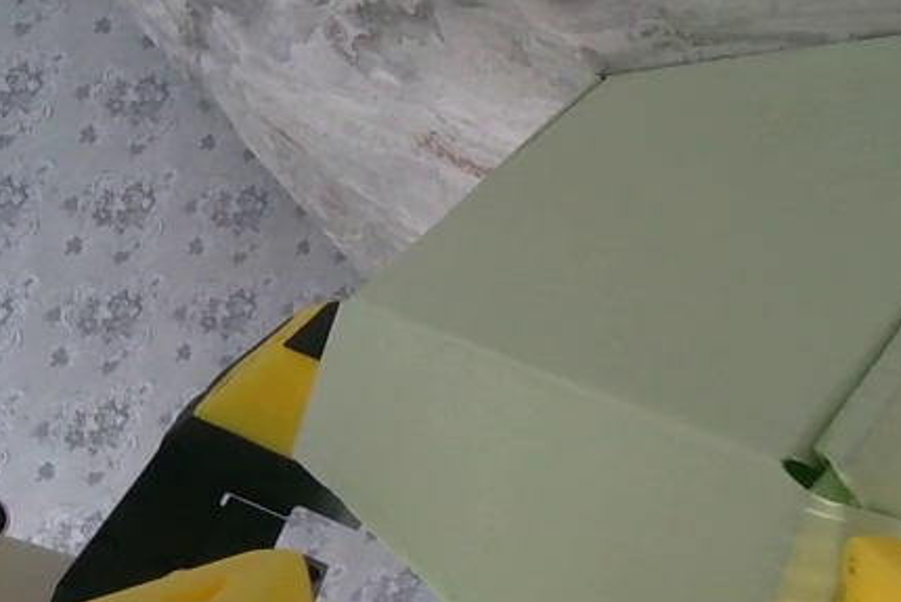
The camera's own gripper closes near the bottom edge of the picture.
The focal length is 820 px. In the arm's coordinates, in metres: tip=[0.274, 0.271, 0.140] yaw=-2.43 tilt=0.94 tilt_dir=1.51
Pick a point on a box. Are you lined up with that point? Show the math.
Box: at (730, 292)
Where the gripper would land, going straight down: (761, 365)
Error right in the image ≈ -0.013 m
Error up in the image ≈ -0.015 m, ignoring height (the point only appears above the landing spot because of the viewpoint)
Image right, in the arm's axes = (cos(yaw), sin(yaw)) = (cos(-2.43), sin(-2.43)) = (-0.757, -0.653)
Image up, in the arm's axes = (-sin(yaw), cos(yaw)) = (0.653, -0.757)
Move = error right * image right + error up * image up = -0.013 * (-0.757, -0.653) + (-0.015) * (0.653, -0.757) = (0.000, 0.020) m
Target = tip + move = (0.274, 0.271) + (0.000, 0.020) = (0.274, 0.291) m
Distance to move = sqrt(0.000^2 + 0.020^2) = 0.02000 m
Lined up (within 0.02 m)? 0.02000 >= 0.02, so no
